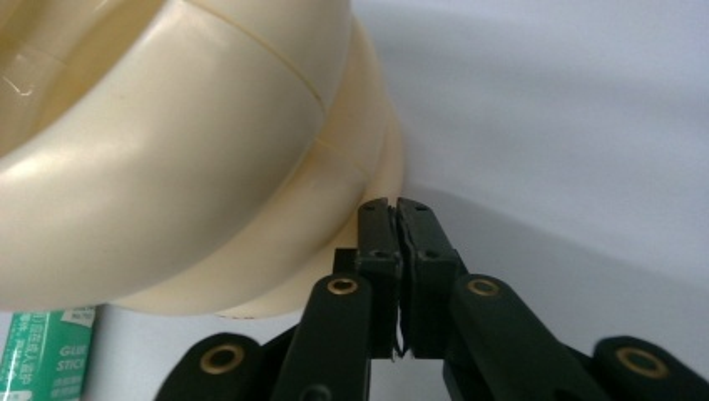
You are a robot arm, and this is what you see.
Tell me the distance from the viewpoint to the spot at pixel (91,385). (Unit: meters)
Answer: Around 0.146 m
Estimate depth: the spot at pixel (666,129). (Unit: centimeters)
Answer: Around 11.4 cm
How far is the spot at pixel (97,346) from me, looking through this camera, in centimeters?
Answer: Around 15.0 cm
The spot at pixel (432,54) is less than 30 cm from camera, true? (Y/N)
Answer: Y
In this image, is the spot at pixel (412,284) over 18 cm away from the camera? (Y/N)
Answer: N
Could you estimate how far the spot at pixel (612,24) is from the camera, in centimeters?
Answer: Around 13.0 cm
